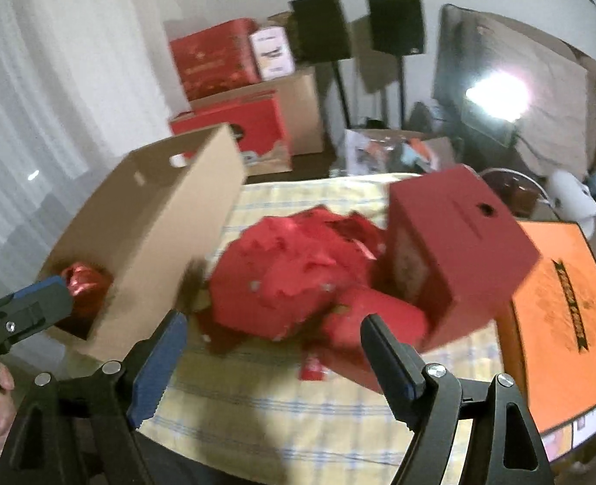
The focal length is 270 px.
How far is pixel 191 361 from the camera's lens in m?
0.26

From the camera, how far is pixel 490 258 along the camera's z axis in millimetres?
152

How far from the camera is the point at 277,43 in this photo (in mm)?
593

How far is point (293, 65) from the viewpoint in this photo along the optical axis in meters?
0.65

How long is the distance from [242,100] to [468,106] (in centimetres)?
57.9

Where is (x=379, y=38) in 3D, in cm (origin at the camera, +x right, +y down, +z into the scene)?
(29.2, -67.5, 67.3)

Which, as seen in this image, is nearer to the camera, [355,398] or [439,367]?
[439,367]

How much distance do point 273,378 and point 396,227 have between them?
180 mm

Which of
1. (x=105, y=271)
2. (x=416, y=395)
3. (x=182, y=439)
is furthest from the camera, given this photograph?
(x=105, y=271)

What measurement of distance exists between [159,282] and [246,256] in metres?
0.11

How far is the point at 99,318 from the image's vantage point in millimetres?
176

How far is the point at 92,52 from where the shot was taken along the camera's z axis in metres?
0.30

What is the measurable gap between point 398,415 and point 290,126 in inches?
30.79

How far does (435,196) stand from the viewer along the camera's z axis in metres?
0.20

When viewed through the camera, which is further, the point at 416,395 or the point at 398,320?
the point at 398,320

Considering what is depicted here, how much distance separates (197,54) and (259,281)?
2.184 feet

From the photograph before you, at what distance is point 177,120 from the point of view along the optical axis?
2.142 feet

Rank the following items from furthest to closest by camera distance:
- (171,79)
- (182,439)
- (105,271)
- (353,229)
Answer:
(171,79) > (105,271) > (353,229) > (182,439)

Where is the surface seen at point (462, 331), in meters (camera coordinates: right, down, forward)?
(0.154, 0.081, 0.204)

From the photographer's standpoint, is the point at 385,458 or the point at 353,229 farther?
the point at 353,229

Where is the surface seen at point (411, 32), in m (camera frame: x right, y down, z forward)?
(0.388, -0.672, 0.607)

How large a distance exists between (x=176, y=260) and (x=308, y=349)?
173 mm

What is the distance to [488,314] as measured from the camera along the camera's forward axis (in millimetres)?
191
